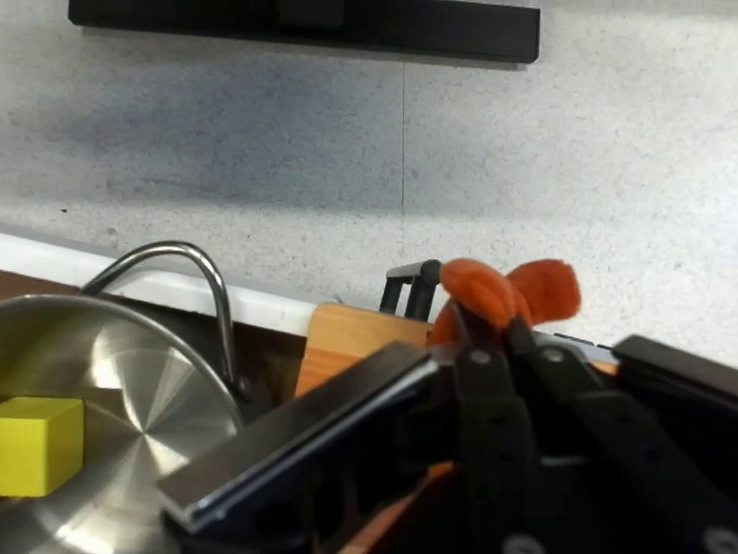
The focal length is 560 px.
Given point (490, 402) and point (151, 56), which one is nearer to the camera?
point (490, 402)

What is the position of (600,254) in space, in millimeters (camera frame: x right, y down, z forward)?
(337, -33, 802)

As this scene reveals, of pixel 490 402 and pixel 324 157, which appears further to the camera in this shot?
pixel 324 157

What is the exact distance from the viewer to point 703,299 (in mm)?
806

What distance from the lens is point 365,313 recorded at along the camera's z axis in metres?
0.19

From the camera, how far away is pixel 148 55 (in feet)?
2.54

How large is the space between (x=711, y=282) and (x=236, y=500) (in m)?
0.89

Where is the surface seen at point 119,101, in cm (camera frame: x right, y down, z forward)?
(-33.2, -23.4, 77.4)

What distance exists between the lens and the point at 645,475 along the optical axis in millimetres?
80

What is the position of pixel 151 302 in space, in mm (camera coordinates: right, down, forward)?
(-78, 9, 209)

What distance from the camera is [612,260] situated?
803 millimetres

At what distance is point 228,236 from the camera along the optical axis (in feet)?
2.57

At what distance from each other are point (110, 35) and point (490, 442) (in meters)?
0.85

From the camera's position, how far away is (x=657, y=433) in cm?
9.1

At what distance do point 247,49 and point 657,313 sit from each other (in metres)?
0.69

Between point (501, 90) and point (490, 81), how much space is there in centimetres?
2.0

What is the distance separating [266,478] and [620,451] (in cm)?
5.6

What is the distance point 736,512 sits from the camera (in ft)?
0.23

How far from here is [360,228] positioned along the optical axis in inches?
31.11
